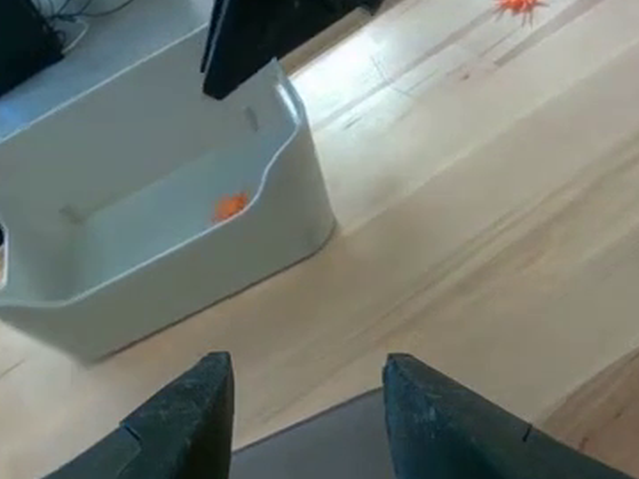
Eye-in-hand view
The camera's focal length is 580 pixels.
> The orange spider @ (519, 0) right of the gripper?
Yes
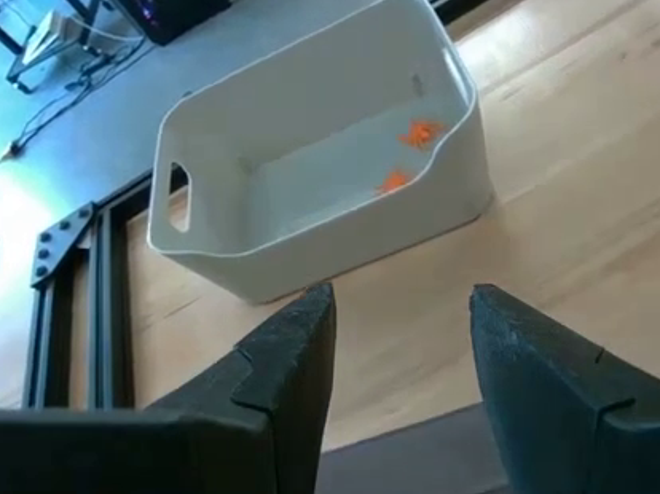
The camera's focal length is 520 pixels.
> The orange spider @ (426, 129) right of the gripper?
Yes
